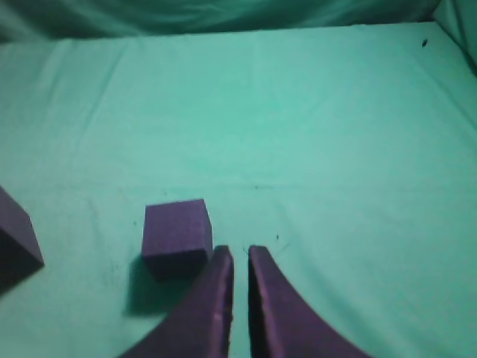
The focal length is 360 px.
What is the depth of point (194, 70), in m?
0.59
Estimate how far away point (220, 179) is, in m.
0.43
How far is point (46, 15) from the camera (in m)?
0.70
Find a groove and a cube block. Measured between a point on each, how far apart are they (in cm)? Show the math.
Groove: pixel (15, 239), depth ~ 32.5 cm
Cube block: pixel (176, 234), depth ~ 32.2 cm
Offset in the image plane ~ 14.2 cm
Depth offset = 32.5 - 32.2 = 0.3 cm
Straight-line distance = sqrt(offset in the image plane**2 + depth offset**2) = sqrt(14.2**2 + 0.3**2) = 14.2 cm
